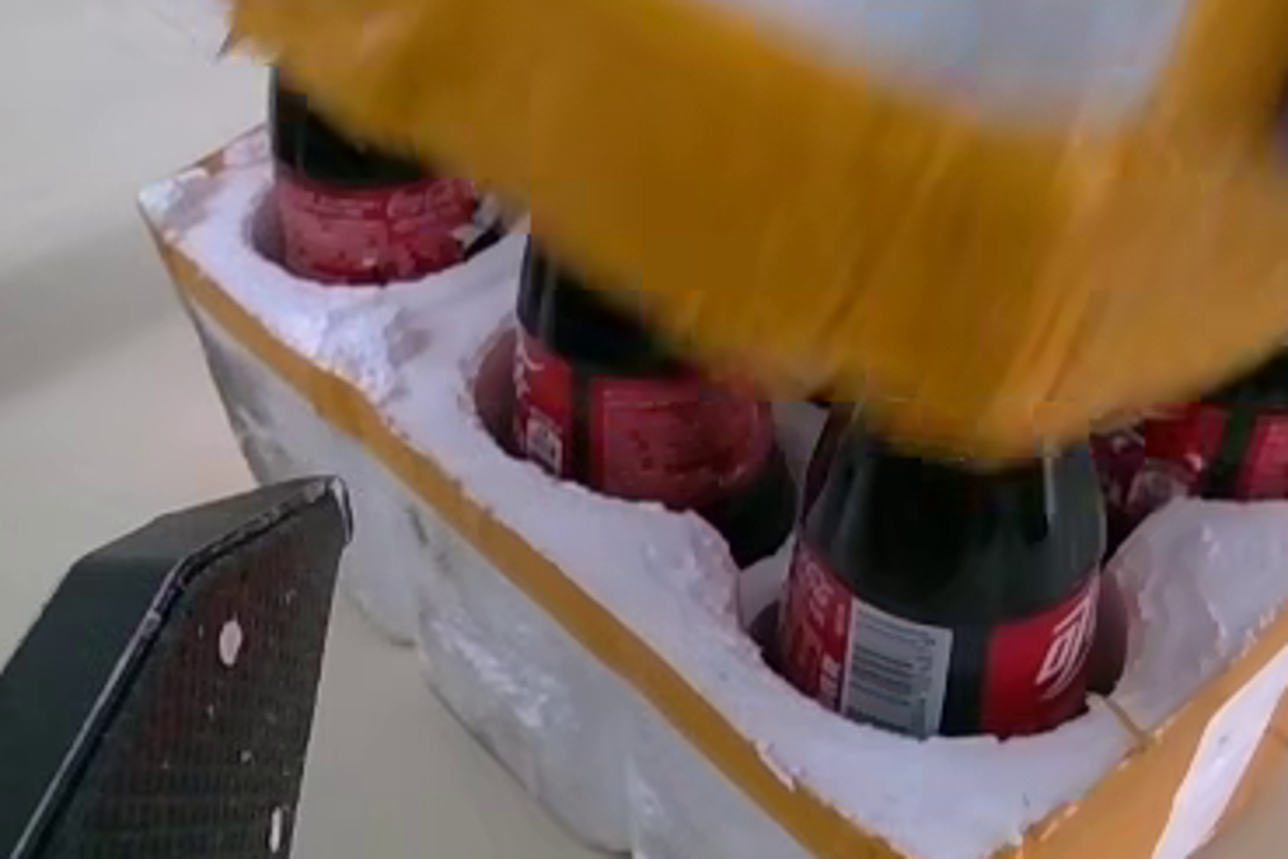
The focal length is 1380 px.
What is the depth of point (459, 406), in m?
0.261
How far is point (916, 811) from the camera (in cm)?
19.1
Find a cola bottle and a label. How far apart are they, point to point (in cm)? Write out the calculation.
Cola bottle: at (940, 605), depth ≈ 19.5 cm
Label: at (902, 675), depth ≈ 20.4 cm
Offset in the image plane ≈ 1.2 cm
Depth offset = 20.4 - 19.5 = 0.9 cm
Distance = √(offset in the image plane² + depth offset²) = √(1.2² + 0.9²) = 1.5 cm
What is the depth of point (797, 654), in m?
0.220
